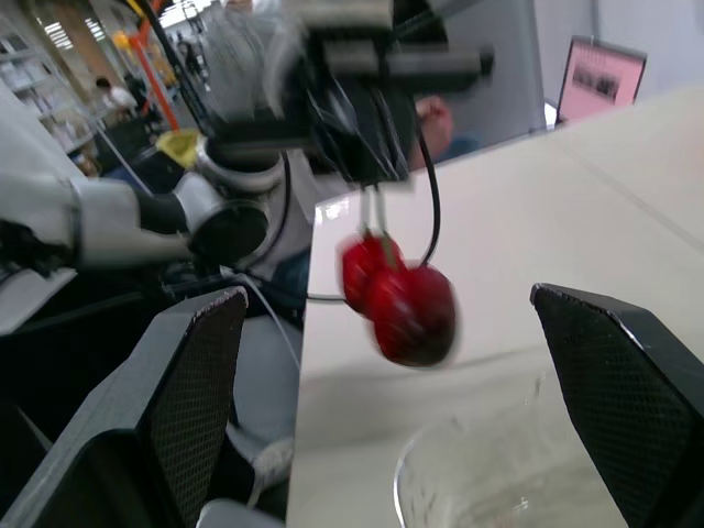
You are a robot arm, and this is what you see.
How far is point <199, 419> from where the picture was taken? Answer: 0.072 m.
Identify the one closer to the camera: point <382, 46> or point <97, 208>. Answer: Point <382, 46>.
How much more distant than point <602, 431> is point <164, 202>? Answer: 0.265 m.
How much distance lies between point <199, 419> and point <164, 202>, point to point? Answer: 0.306 m.
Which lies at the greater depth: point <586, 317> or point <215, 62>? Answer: Point <215, 62>.
